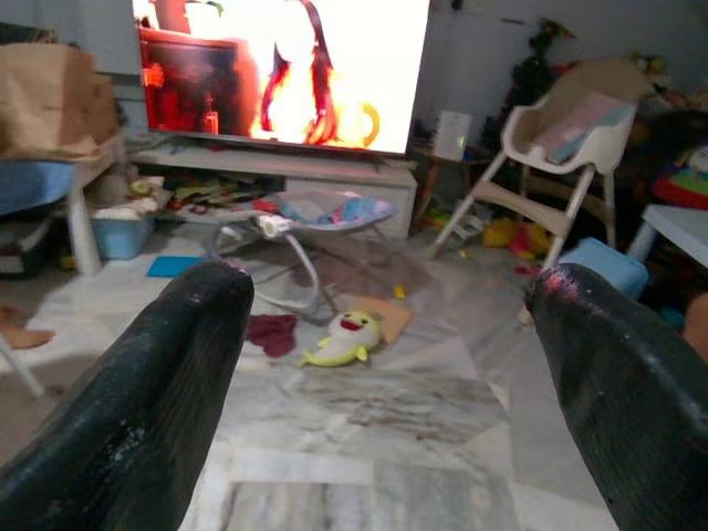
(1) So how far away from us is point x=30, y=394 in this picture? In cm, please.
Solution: 110.8 centimetres
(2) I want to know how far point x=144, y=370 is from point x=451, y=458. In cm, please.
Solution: 114.4 centimetres
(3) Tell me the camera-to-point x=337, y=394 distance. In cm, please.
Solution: 121.4 centimetres
